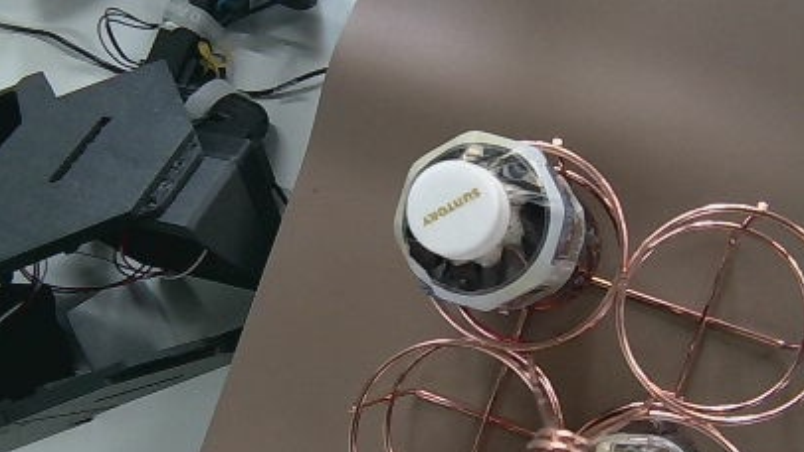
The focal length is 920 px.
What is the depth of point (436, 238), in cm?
38.6
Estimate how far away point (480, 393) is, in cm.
53.2
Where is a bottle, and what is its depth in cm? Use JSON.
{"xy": [494, 232], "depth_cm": 37.9}
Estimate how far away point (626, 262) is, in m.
0.503
